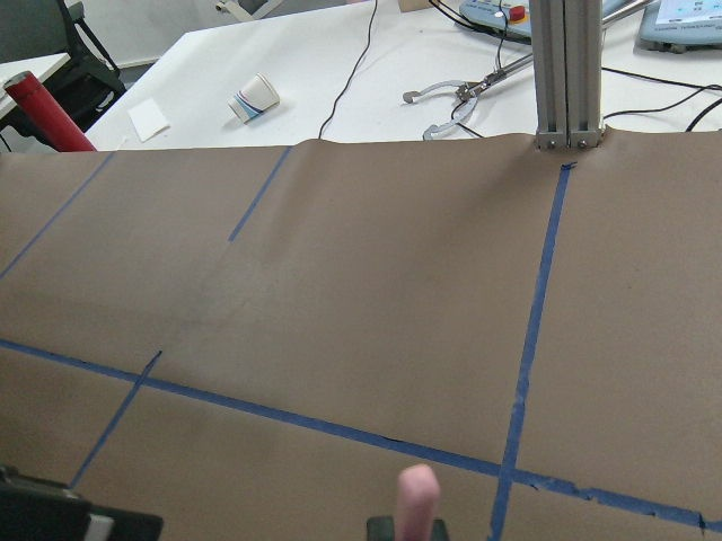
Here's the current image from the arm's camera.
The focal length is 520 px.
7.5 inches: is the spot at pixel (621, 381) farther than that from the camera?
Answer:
yes
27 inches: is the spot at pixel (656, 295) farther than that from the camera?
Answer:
no
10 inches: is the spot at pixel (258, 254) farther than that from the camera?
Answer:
yes
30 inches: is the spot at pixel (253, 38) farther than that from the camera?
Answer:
yes
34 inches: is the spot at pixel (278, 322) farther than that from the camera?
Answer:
no
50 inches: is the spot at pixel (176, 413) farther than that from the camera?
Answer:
no
